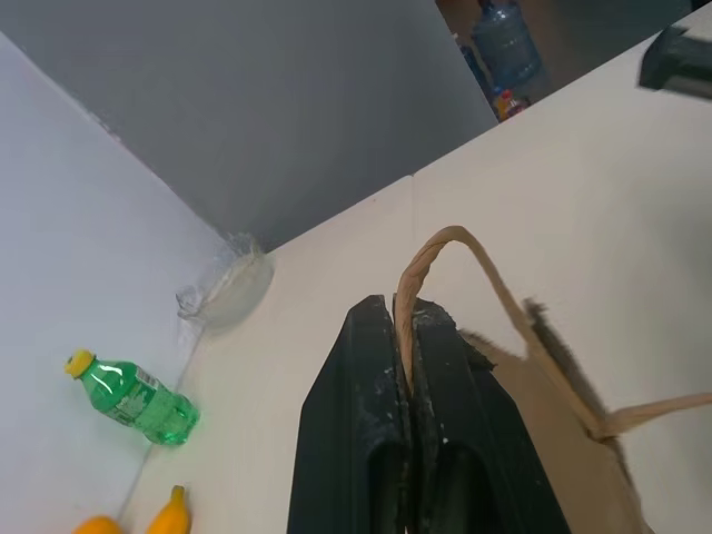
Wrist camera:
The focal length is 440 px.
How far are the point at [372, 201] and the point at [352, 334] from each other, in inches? Approx. 23.5 in.
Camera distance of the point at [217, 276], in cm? Approx. 75.9 cm.
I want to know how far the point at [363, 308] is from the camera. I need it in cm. Approx. 8.3 cm.
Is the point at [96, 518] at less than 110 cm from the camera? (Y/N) Y.
